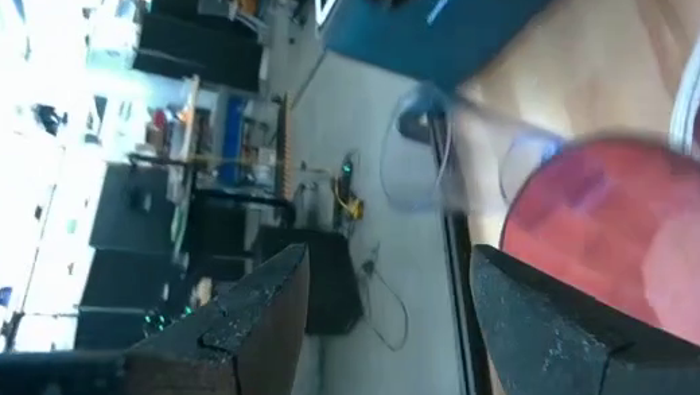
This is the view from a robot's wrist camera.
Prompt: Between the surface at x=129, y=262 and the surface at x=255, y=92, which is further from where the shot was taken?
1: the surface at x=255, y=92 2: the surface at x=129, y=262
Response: 1

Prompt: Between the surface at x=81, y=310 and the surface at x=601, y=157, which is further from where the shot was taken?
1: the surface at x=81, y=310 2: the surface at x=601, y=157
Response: 1

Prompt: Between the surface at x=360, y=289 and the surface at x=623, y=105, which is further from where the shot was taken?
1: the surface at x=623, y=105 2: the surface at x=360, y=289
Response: 2

